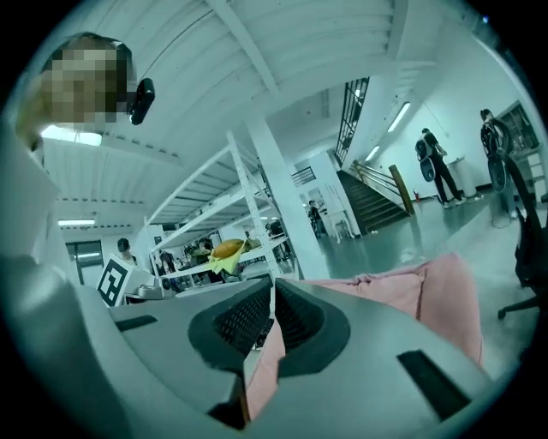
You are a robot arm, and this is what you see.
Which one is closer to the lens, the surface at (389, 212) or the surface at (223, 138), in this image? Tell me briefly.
The surface at (223, 138) sits closer.
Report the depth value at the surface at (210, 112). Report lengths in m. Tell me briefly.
About 1.4 meters from the camera.
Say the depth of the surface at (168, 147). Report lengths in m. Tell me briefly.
The camera is 1.5 meters from the surface at (168, 147).
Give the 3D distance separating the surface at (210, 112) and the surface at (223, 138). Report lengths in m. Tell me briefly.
The distance is about 0.5 meters.
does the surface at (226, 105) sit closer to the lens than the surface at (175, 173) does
yes
